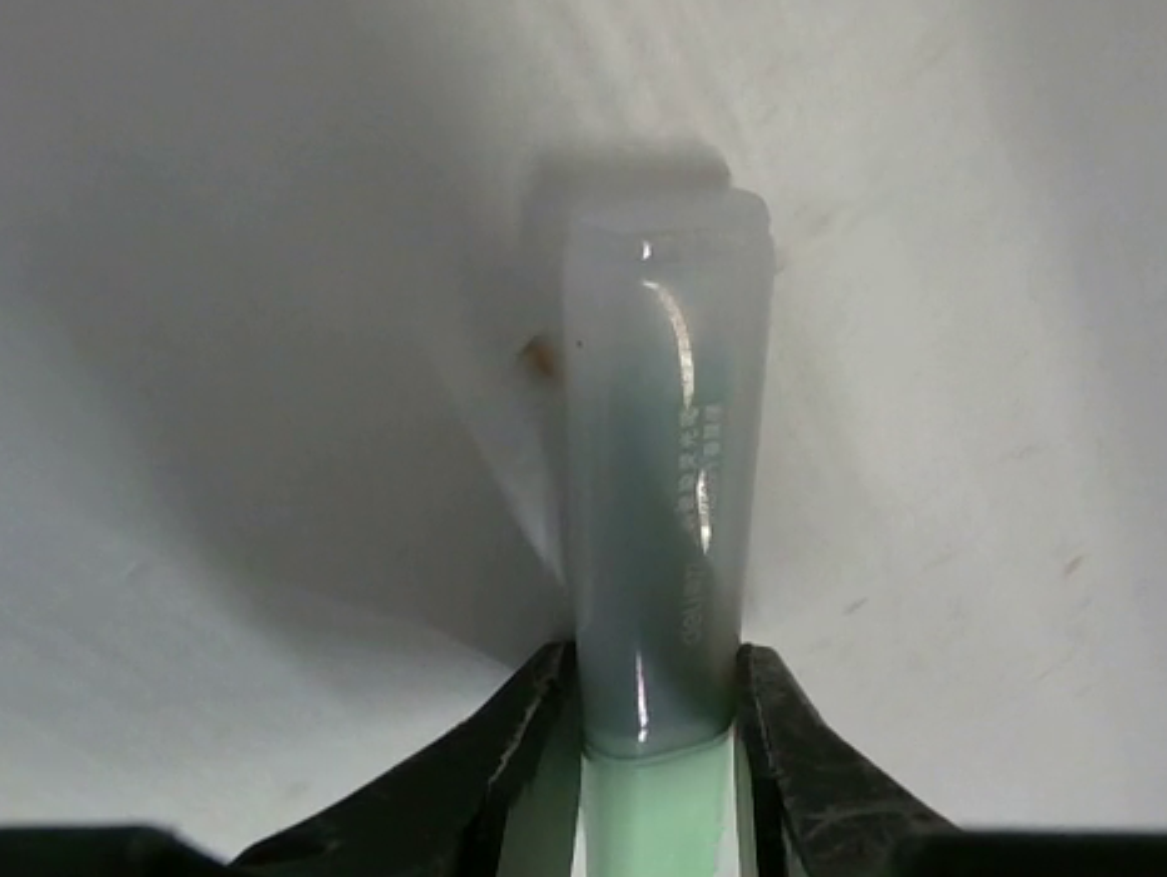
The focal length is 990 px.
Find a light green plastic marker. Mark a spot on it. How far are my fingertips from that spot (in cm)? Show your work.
Where the fingertips would meet: pixel (659, 666), depth ≈ 14.9 cm
Light green plastic marker: pixel (667, 271), depth ≈ 10.7 cm
Forward = object depth - fingertip depth = 10.7 - 14.9 = -4.2 cm
Right of the fingertips ≈ 0.2 cm
Down from the fingertips ≈ -4.8 cm
Total distance = √(forward² + right² + down²) = √((-4.2)² + 0.2² + (-4.8)²) = 6.4 cm
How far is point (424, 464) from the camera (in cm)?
12.1
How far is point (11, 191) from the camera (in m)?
0.089
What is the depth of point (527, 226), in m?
0.106
